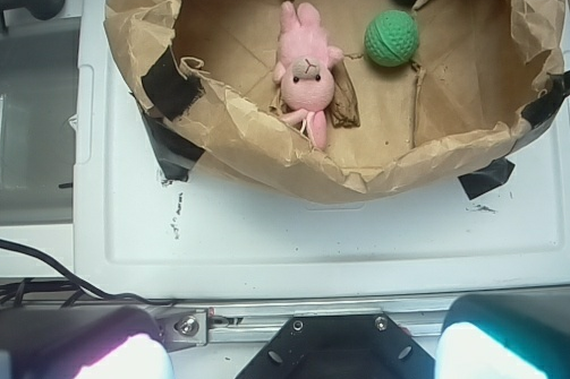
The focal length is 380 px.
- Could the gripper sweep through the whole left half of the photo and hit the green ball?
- no
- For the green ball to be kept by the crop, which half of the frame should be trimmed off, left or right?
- left
